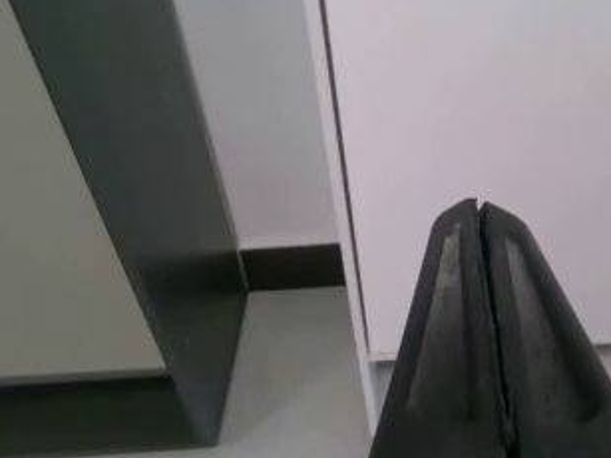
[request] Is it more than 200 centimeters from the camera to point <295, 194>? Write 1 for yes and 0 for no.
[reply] 0
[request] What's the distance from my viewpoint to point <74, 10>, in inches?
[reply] Around 21.3 inches.
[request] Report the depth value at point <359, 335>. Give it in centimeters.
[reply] Approximately 63.3 centimeters.
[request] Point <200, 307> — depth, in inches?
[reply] Somewhere near 30.2 inches.
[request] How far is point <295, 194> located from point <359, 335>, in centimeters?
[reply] Straight line: 30.7 centimeters.
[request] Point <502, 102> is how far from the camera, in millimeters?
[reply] Somewhere near 472 millimeters.
